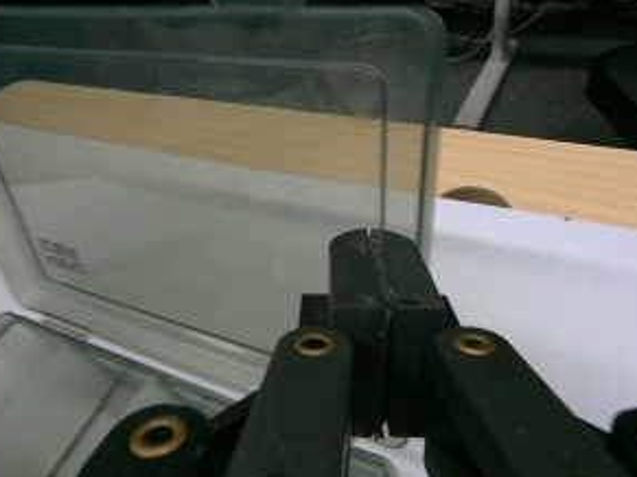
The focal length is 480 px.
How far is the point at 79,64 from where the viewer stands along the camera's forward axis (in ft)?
0.526

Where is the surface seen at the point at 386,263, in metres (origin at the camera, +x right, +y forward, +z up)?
(0.013, 0.093, -0.005)

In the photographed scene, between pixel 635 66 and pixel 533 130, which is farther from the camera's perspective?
pixel 533 130

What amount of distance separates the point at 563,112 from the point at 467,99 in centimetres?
26.3

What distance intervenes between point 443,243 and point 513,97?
1304mm

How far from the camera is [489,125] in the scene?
1.320 metres

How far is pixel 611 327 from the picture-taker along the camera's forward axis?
20.8 centimetres

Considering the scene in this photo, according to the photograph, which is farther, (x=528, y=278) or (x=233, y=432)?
(x=528, y=278)

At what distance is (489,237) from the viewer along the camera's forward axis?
0.253 metres

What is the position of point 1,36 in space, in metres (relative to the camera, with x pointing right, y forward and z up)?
(-0.111, 0.167, 0.071)

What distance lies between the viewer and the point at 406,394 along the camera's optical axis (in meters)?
0.080

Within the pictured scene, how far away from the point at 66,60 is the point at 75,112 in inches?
0.73

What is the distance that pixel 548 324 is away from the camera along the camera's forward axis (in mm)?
214

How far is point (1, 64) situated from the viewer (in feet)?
0.568

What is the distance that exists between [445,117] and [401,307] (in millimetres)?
1381

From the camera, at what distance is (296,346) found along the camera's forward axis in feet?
0.227

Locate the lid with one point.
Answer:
(193, 184)
